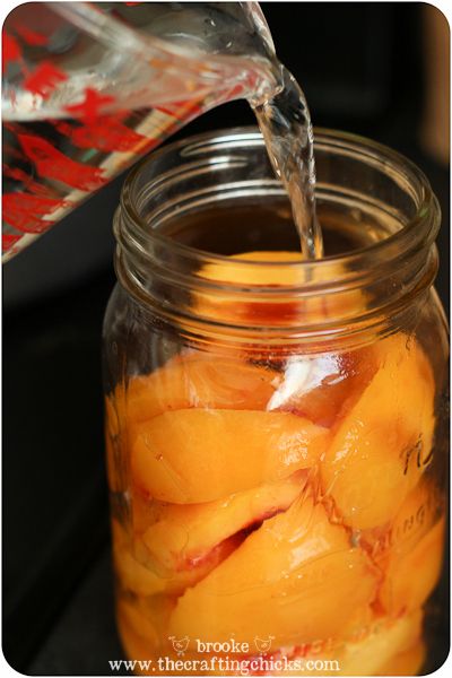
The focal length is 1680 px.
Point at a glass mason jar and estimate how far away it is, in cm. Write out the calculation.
Pixel: (276, 414)
Edge pixels: (258, 133), (280, 671)
Size in pixels = sqrt((280 - 258)^2 + (671 - 133)^2) = 538 px
Real size: about 14.9 cm
Distance from the camera = focal length * real size / size in pixels = 1680 * 14.9 / 538 = 46.5 cm
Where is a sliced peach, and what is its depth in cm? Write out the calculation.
Pixel: (280, 584)
Edge pixels: (170, 625), (362, 553)
Size in pixels = sqrt((362 - 170)^2 + (625 - 553)^2) = 205 px
Real size: about 5.7 cm
Distance from the camera = focal length * real size / size in pixels = 1680 * 5.7 / 205 = 46.7 cm
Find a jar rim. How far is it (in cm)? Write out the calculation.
Pixel: (297, 279)
Edge pixels: (116, 234), (435, 259)
Size in pixels = sqrt((435 - 116)^2 + (259 - 234)^2) = 320 px
Real size: about 8.6 cm
Distance from the camera = focal length * real size / size in pixels = 1680 * 8.6 / 320 = 45.1 cm
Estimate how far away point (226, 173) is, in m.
0.515
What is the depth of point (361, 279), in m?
0.443
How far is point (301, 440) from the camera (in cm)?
45.2
